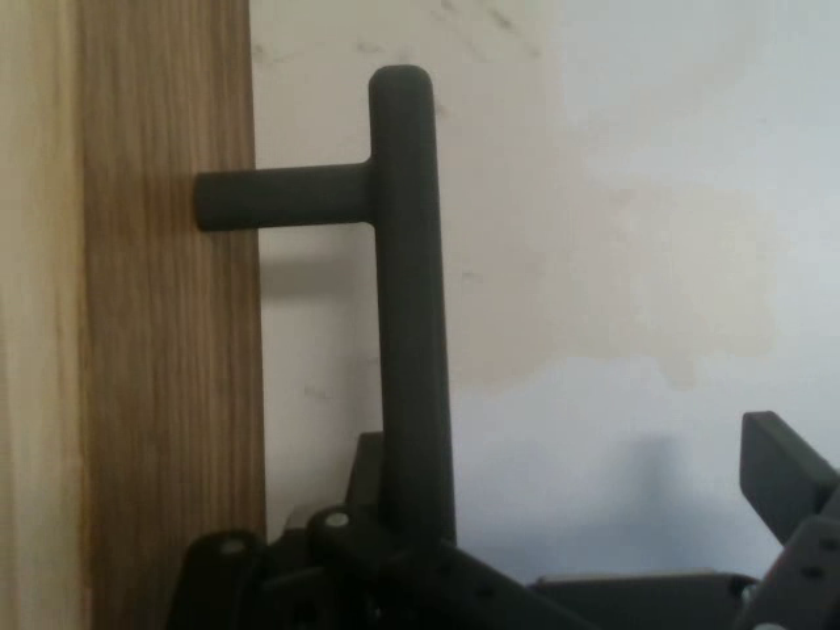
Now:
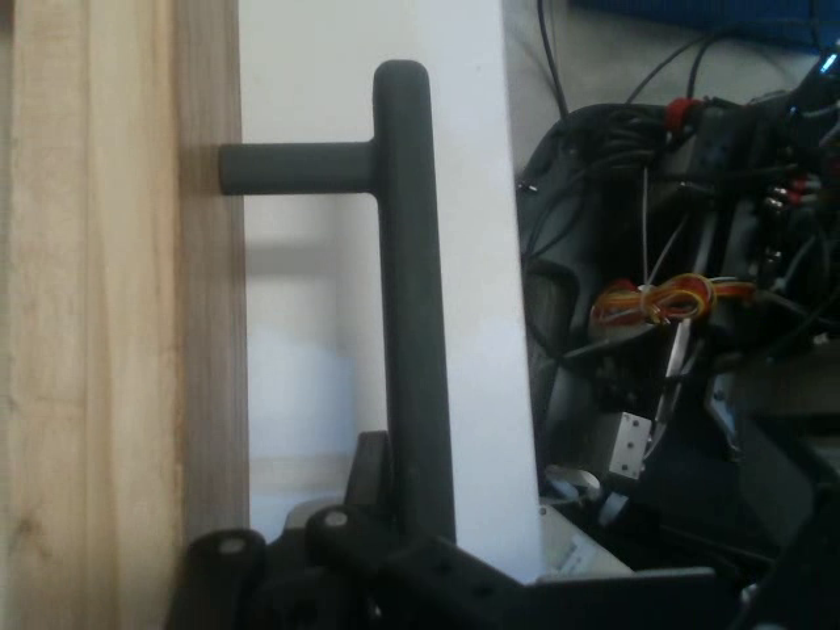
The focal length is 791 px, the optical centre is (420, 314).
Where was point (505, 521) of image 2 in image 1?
out of view
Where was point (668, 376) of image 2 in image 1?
out of view
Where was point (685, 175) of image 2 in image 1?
out of view
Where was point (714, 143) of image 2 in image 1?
out of view
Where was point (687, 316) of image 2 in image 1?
out of view
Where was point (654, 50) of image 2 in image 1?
out of view
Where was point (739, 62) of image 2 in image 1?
out of view
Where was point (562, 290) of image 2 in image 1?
out of view
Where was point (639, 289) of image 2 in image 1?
out of view
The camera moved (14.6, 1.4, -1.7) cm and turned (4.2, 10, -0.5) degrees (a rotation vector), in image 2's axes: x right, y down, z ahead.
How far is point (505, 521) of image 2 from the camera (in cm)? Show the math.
Same point in image 1: out of view, so can't triangulate
Estimated depth ≈ 26.6 cm
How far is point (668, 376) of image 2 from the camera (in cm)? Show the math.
Same point in image 1: out of view, so can't triangulate
Estimated depth ≈ 55.3 cm
